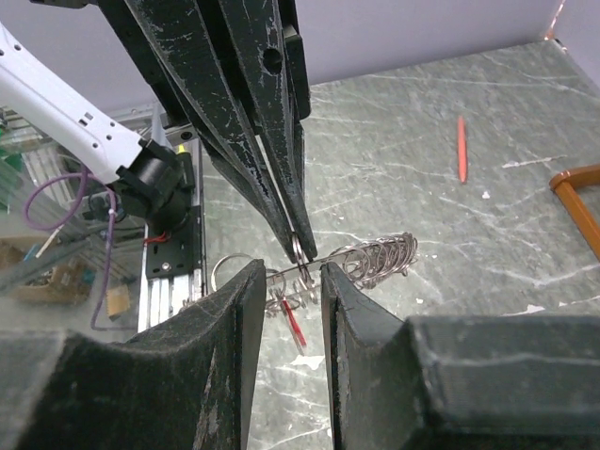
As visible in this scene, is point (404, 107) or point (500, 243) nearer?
point (500, 243)

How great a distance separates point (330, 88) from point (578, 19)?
0.48 metres

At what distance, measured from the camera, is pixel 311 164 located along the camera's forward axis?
62.4cm

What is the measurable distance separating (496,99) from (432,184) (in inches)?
9.12

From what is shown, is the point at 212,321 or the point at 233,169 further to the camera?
the point at 233,169

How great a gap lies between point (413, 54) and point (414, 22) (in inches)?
2.68

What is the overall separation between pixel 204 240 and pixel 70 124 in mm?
237

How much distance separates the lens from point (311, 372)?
456 millimetres

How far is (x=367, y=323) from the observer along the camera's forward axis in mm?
81

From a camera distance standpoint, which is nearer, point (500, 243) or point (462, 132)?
point (500, 243)

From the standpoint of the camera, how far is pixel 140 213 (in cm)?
49.0

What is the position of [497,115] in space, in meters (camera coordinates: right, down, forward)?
(0.346, -0.192, 0.633)

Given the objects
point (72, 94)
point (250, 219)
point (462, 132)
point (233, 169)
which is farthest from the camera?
point (462, 132)

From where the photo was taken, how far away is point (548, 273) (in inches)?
19.07

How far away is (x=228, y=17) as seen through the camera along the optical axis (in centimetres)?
12.5

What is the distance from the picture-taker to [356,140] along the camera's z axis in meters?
0.64

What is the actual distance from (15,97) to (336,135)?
1.471 feet

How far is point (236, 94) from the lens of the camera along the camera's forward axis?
14.4 cm

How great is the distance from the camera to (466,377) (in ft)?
0.12

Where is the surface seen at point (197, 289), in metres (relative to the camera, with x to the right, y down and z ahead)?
(-0.146, 0.092, 0.529)

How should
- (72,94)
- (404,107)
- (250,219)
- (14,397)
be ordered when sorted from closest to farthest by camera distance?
(14,397)
(72,94)
(250,219)
(404,107)

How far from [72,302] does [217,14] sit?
4.046 ft

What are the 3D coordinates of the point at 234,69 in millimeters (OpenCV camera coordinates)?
(-25, -60, 141)
